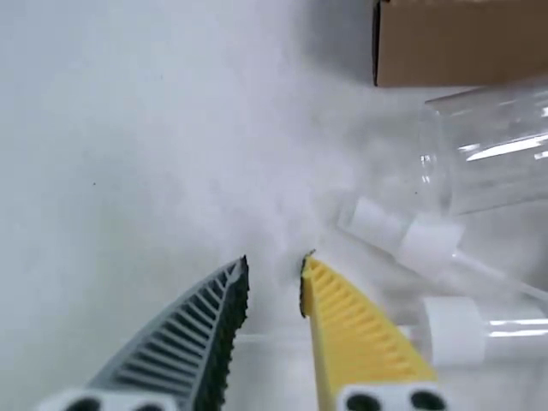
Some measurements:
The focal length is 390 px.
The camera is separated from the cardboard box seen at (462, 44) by 15.3cm.
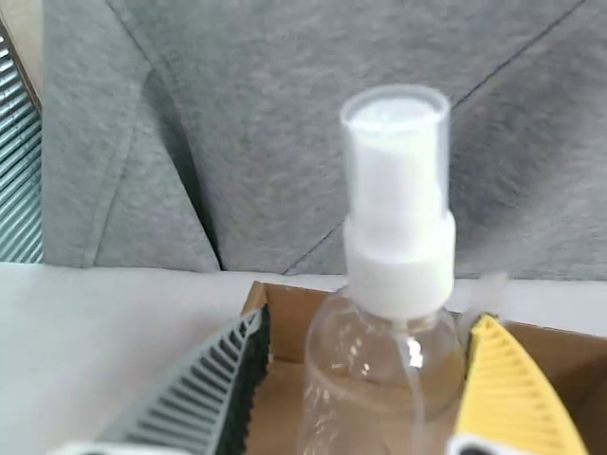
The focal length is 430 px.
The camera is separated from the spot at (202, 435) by 7.9cm.
